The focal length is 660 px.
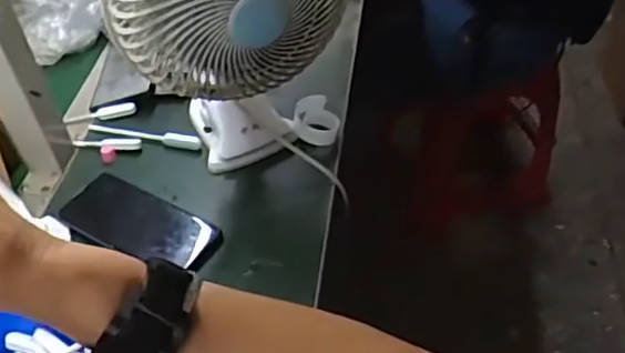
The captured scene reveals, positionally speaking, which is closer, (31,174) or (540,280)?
(31,174)

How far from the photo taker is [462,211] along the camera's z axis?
1493mm

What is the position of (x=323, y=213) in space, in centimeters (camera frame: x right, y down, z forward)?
(1.0, 3.7, 65.2)

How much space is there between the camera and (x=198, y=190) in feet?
2.271

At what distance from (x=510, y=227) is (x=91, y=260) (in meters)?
1.215

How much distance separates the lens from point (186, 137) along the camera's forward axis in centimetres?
73.6

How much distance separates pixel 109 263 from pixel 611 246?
138.2 cm

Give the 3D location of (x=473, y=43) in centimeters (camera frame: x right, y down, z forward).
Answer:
(28.6, -23.5, 116.6)

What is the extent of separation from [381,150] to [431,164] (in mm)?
121

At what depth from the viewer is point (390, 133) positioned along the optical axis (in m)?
1.319

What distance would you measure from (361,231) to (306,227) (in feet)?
2.402

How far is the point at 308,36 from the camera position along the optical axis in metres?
0.570

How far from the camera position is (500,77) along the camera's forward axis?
1.190 metres

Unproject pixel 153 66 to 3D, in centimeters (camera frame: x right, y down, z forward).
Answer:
(-13.1, -9.1, 54.2)

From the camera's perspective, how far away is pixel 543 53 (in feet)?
3.790

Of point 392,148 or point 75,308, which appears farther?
point 392,148

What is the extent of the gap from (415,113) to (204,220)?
27.92 inches

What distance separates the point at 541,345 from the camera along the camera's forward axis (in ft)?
4.313

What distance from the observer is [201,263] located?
24.52 inches

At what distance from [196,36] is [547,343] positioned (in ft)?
3.648

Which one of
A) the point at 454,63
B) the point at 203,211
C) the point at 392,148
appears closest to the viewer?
the point at 203,211

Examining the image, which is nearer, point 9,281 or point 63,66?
point 9,281

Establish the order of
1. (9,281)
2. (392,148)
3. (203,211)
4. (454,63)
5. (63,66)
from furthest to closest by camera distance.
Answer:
(392,148) > (454,63) > (63,66) > (203,211) > (9,281)
